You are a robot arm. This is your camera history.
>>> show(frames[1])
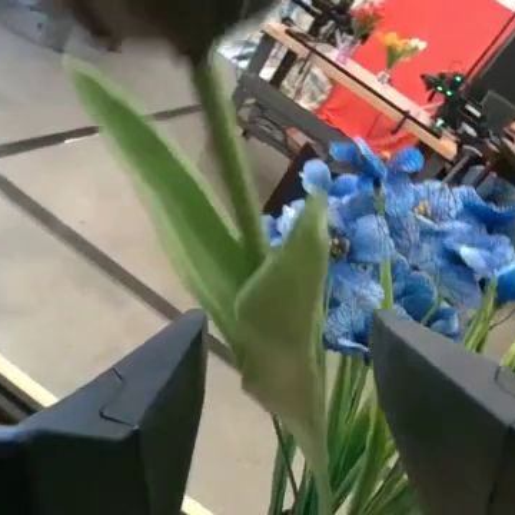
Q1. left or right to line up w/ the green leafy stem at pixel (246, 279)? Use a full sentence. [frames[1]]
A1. To grasp the green leafy stem at pixel (246, 279), the jaws have to slide left.

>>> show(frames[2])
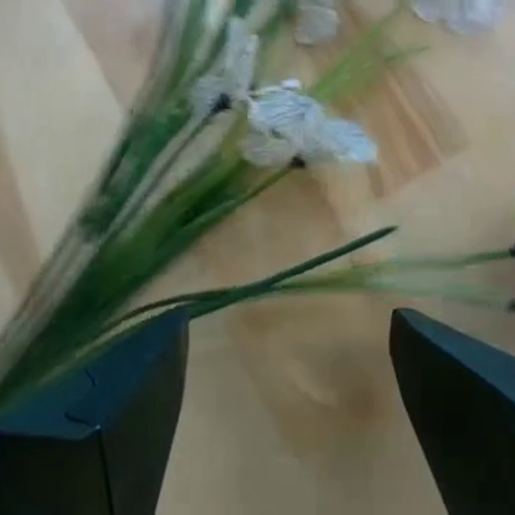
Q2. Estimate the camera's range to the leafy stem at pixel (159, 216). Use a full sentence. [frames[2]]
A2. The camera sees the leafy stem at pixel (159, 216) at a depth of 14.4 cm.

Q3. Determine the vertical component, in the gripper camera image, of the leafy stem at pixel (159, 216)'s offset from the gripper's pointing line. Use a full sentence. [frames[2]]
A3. Looking through the wrist camera, the vertical separation between the gripper's forward line and the leafy stem at pixel (159, 216) is 1.6 cm up.

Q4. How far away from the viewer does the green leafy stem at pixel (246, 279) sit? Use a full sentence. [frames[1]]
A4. The depth of the green leafy stem at pixel (246, 279) is 10.7 cm.

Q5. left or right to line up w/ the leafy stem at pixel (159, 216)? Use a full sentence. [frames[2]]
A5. To center on the leafy stem at pixel (159, 216), the arm must translate left.

